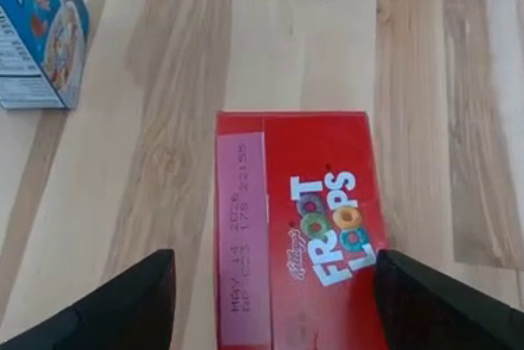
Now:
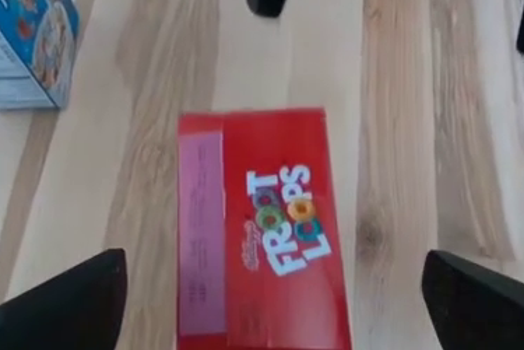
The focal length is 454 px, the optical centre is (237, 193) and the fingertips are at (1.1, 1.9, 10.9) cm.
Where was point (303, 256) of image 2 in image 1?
[349, 267]
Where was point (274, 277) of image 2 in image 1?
[320, 287]
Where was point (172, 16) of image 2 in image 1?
[185, 17]
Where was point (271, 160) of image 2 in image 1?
[315, 165]
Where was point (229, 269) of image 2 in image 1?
[274, 277]
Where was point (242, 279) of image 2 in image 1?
[287, 288]
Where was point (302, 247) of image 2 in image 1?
[348, 256]
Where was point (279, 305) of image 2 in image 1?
[325, 316]
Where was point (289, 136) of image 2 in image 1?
[333, 140]
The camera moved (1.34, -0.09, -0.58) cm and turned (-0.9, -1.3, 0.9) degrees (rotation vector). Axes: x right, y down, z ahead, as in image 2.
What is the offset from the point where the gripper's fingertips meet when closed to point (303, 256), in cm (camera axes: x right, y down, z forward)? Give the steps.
Same point in image 1: (349, 267)
Lens distortion: small
Corrected for the turn = (349, 267) rotated by (0.9, 1.3, -0.9) degrees = (361, 258)
Shift in x = 361 - 303 = 58 px
Pixels from centre = 361 - 237 = 124 px
Depth = (focal length · move right - pixels from centre · move ahead) / shift = (454 · 1.34 - 124 · (-0.58)) / 58 = (608.36 - (-71.92)) / 58 = 680.28 / 58 = 11.7 cm
Right of the camera = (x - centre x) · depth / focal length = (303 - 237) · 11.7 / 454 = 1.7 cm
Down from the camera = (y - centre y) · depth / focal length = (256 - 193) · 11.7 / 454 = 1.6 cm
Offset = (right, down, depth) - fingertips = (1.7, 1.6, 11.7) - (1.1, 1.9, 10.9) = (0.6, -0.3, 0.8) cm
Would the fingertips close on that exact spot? maybe
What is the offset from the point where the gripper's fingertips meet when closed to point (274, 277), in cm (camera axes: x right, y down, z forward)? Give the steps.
Same point in image 1: (320, 287)
Lens distortion: small
Corrected for the turn = (320, 287) rotated by (0.9, 1.3, -0.9) degrees = (332, 279)
Shift in x = 332 - 274 = 58 px
Pixels from centre = 332 - 237 = 95 px
Depth = (focal length · move right - pixels from centre · move ahead) / shift = (454 · 1.34 - 95 · (-0.58)) / 58 = (608.36 - (-55.1)) / 58 = 663.46 / 58 = 11.4 cm
Right of the camera = (x - centre x) · depth / focal length = (274 - 237) · 11.4 / 454 = 0.9 cm
Down from the camera = (y - centre y) · depth / focal length = (277 - 193) · 11.4 / 454 = 2.1 cm
Offset = (right, down, depth) - fingertips = (0.9, 2.1, 11.4) - (1.1, 1.9, 10.9) = (-0.2, 0.2, 0.5) cm
Would the fingertips close on that exact spot? yes
